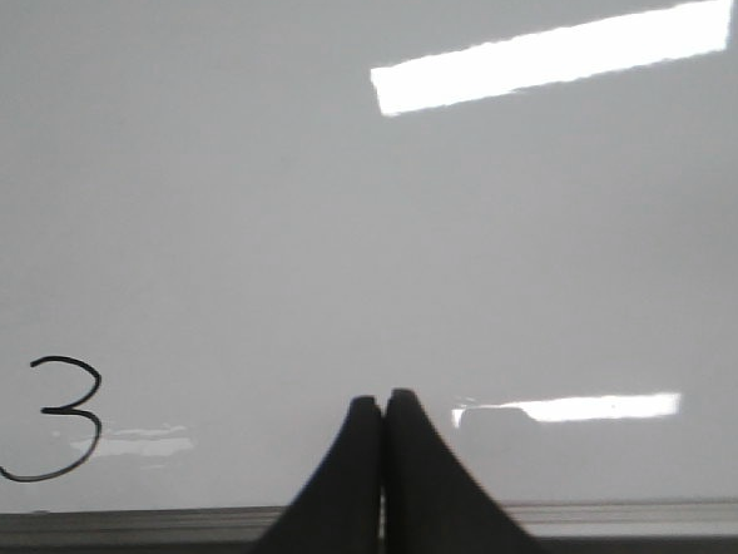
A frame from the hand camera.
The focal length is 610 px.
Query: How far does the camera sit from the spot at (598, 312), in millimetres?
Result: 325 millimetres
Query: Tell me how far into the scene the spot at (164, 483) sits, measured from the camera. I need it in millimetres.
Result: 356 millimetres
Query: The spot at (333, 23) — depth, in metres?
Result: 0.390 metres
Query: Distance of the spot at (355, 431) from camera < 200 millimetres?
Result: yes
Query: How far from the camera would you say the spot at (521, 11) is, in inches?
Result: 14.3 inches
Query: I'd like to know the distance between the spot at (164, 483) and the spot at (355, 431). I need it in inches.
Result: 11.7 inches
